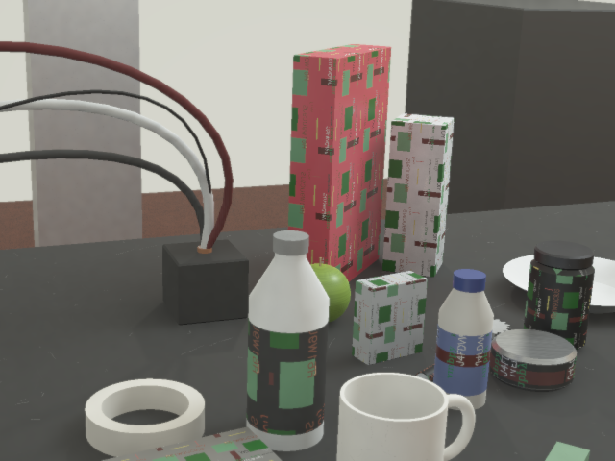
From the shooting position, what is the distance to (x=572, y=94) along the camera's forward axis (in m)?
2.425

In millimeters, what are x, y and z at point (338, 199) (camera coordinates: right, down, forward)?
(38, -38, 1140)

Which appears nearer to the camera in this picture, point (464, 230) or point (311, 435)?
point (311, 435)

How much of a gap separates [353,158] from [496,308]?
0.255m

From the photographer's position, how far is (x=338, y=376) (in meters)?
0.944

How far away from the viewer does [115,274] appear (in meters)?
1.217

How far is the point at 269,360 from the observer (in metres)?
0.776

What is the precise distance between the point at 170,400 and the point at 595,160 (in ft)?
6.291

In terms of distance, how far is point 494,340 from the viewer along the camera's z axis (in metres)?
0.960

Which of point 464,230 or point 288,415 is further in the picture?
point 464,230

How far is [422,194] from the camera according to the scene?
122.4 centimetres

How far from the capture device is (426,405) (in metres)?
0.751

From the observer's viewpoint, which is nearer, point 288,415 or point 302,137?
point 288,415

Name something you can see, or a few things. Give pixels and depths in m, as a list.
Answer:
- box [339, 153]: 1.120 m
- jar [560, 290]: 0.994 m

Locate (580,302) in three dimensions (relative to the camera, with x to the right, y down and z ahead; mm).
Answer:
(292, 77, 1000)

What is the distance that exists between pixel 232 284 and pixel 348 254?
0.196 m

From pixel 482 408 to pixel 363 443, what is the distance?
9.00 inches

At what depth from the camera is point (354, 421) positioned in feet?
2.288
